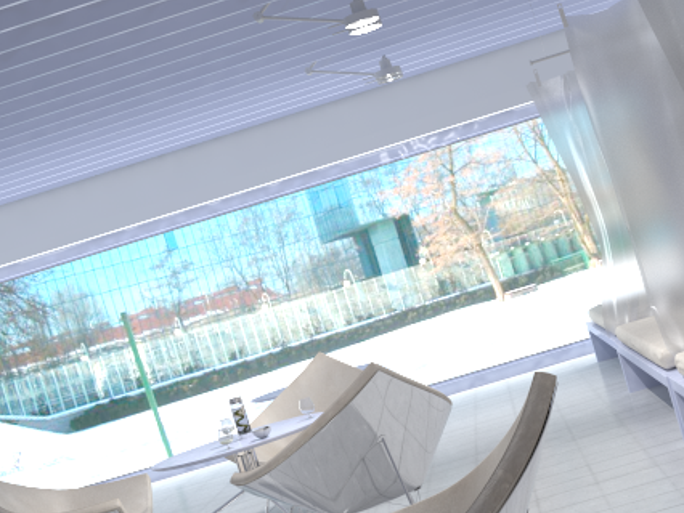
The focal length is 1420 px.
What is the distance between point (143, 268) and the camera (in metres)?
13.0

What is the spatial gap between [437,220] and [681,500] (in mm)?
8006

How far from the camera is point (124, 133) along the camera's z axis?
9.78 meters

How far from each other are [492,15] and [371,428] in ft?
16.2

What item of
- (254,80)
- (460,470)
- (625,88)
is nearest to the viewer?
(625,88)

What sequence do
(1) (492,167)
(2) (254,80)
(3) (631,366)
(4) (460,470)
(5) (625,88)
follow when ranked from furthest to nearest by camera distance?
(1) (492,167)
(2) (254,80)
(3) (631,366)
(4) (460,470)
(5) (625,88)

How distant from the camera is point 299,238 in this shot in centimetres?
1290

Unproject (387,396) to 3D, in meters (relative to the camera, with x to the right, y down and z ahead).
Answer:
(0.17, 0.52, 5.24)

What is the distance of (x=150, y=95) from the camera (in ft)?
28.5

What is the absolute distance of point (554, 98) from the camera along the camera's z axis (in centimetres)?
814

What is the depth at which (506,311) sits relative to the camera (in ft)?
41.8

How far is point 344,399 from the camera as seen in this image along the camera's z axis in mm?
5176

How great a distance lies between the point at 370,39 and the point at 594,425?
3000mm

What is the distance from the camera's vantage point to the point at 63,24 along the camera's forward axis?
624 cm

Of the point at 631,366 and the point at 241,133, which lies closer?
the point at 631,366

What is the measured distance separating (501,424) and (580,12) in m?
3.59

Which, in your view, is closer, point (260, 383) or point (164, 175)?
point (164, 175)

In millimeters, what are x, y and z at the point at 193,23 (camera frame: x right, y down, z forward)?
(-706, -1110, 6896)

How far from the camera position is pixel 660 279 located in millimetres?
5941

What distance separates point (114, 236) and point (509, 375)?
131 inches

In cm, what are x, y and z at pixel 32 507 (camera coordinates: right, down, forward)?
(-144, 117, 662)

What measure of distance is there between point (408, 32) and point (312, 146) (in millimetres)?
2052

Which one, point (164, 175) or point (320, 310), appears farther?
point (320, 310)
